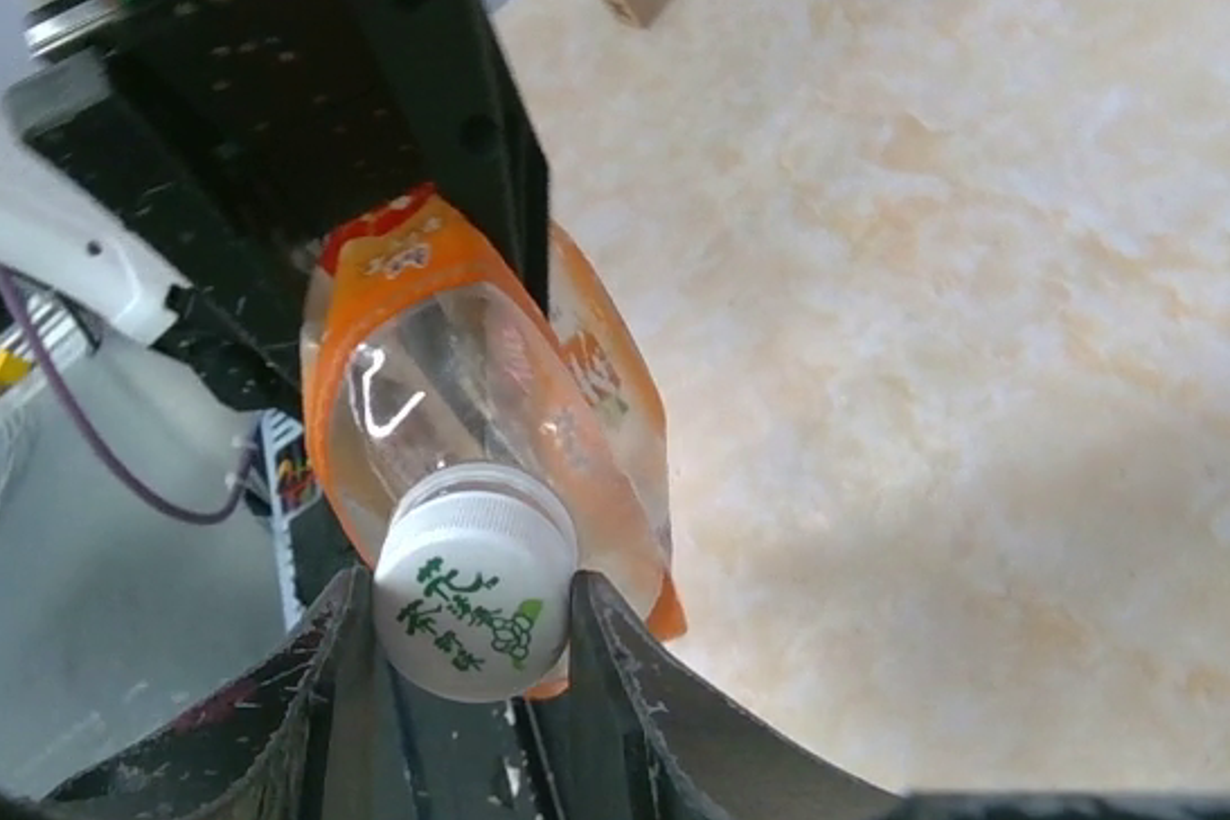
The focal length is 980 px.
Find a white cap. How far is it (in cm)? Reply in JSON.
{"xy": [474, 571], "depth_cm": 14.0}
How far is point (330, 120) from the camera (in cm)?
19.8
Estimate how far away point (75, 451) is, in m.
0.79
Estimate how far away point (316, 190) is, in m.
0.21
